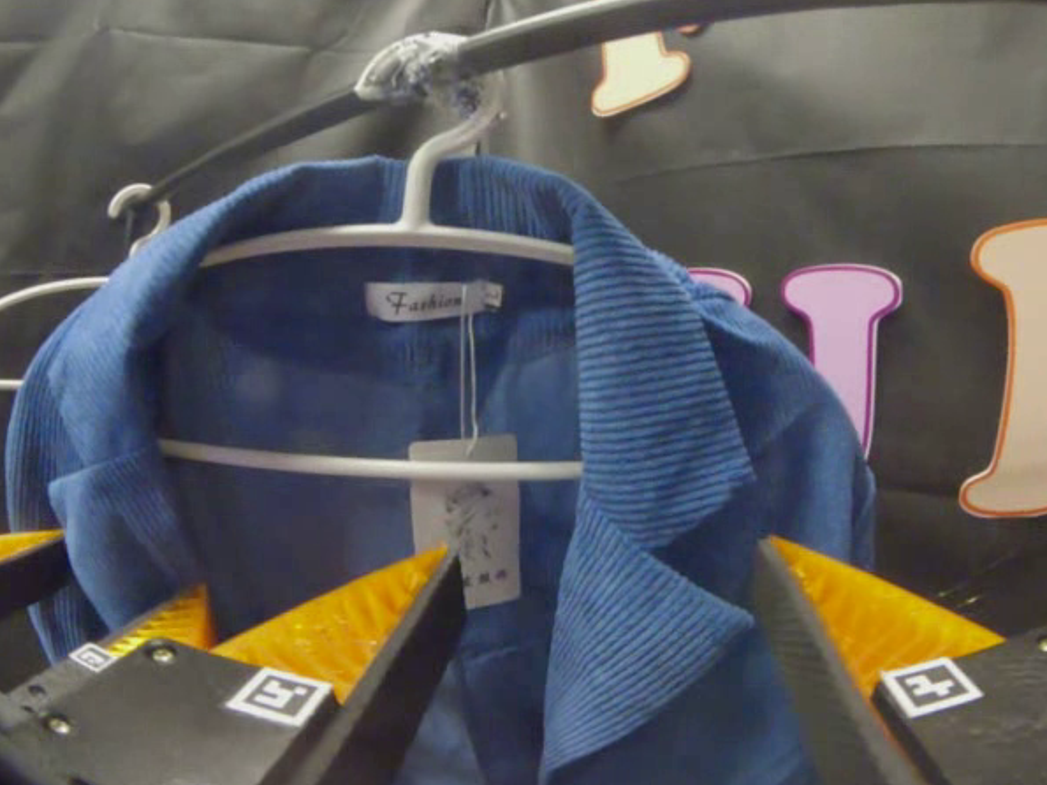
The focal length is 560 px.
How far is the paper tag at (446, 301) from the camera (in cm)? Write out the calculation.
Physical span ≈ 4.9 cm
Edge pixels: (366, 301), (500, 301)
Apparent span = 500 − 366 = 134 px
Depth = focal length × physical span / apparent span = 560 × 4.9 / 134 = 20.5 cm
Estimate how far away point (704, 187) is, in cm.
61.1
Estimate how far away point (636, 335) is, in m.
0.174
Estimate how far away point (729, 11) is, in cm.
14.9
